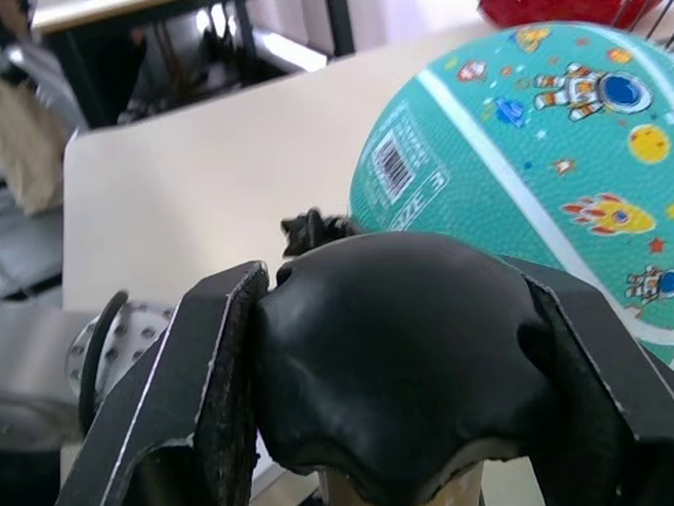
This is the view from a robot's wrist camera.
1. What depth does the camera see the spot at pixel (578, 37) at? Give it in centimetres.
18.7
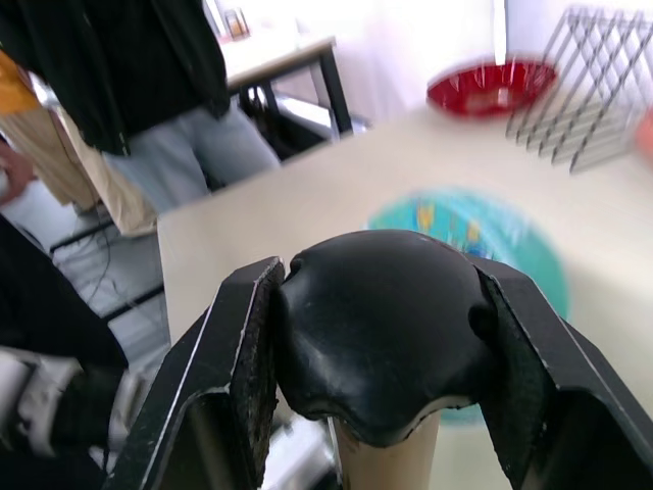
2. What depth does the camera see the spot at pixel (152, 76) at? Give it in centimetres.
94.2
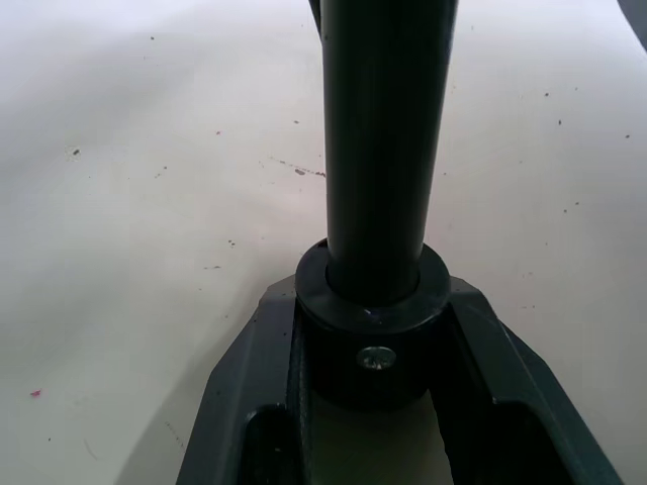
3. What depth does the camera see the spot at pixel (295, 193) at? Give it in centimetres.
14.2
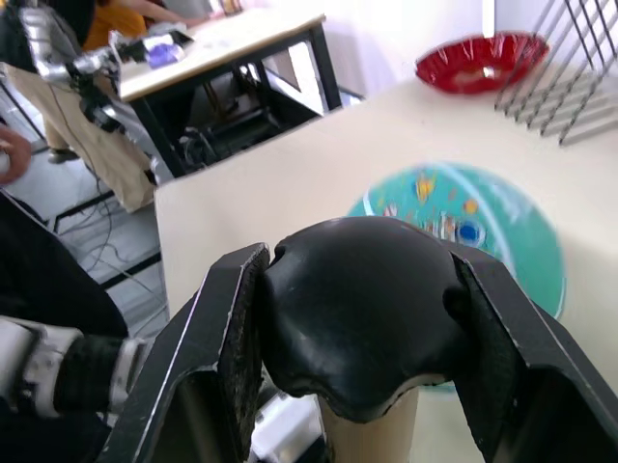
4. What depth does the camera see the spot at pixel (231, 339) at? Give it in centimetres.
6.6
